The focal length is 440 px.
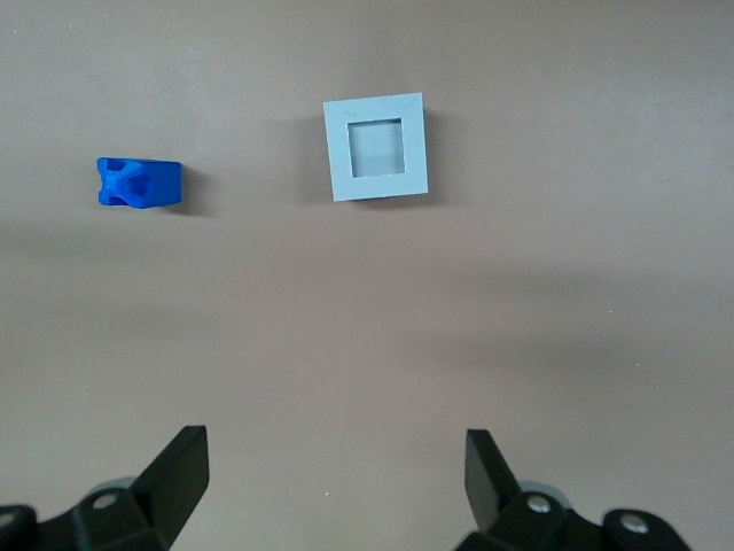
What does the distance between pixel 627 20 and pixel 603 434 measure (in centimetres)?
47.6

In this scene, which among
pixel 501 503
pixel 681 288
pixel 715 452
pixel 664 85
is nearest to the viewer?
pixel 501 503

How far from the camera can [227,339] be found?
0.541 meters

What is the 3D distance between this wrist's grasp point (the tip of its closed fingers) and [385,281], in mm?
368

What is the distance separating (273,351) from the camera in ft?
1.780

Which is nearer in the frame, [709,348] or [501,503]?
[501,503]

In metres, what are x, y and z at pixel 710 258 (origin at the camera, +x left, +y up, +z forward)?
(-0.387, 0.020, 0.501)

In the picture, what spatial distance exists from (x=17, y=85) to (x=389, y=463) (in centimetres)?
61.8

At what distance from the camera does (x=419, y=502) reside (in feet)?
1.918

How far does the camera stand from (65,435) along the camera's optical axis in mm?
578

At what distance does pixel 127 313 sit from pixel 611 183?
1.922 ft

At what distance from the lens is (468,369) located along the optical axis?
54.0 cm

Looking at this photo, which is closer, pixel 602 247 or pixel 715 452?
pixel 602 247

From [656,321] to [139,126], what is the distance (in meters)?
0.636

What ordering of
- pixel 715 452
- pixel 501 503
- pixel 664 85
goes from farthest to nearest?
1. pixel 715 452
2. pixel 664 85
3. pixel 501 503

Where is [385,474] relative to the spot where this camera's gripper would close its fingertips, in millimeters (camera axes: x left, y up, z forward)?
(-28, -207, 422)

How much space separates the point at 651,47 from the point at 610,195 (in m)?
0.154

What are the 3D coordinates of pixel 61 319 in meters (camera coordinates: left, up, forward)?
(0.384, -0.054, 0.541)

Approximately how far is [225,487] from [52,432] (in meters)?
0.238

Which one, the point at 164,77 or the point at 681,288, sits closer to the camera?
the point at 164,77

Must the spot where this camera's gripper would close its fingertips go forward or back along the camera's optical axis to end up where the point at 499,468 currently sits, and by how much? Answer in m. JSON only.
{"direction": "back", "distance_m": 0.041}

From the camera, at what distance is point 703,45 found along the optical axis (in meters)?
0.454

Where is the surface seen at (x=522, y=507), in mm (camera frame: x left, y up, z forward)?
(-34, -52, 98)

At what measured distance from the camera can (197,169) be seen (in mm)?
496

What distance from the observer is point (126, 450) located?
58.0cm

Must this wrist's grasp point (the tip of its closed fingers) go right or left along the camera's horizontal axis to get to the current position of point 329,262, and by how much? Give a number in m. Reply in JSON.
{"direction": "left", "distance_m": 0.040}

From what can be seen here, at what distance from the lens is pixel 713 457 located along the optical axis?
0.554 m
